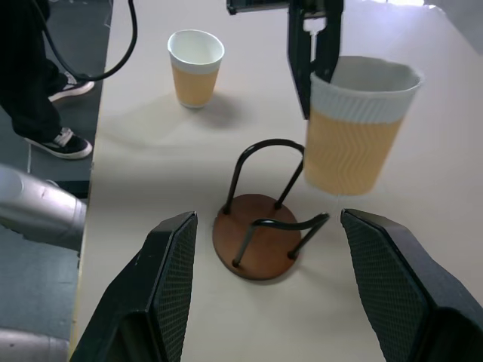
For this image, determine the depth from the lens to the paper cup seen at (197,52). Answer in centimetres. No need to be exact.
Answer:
43 centimetres
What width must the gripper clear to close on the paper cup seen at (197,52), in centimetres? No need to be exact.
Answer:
6 centimetres
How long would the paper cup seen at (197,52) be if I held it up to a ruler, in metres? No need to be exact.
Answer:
0.11 metres
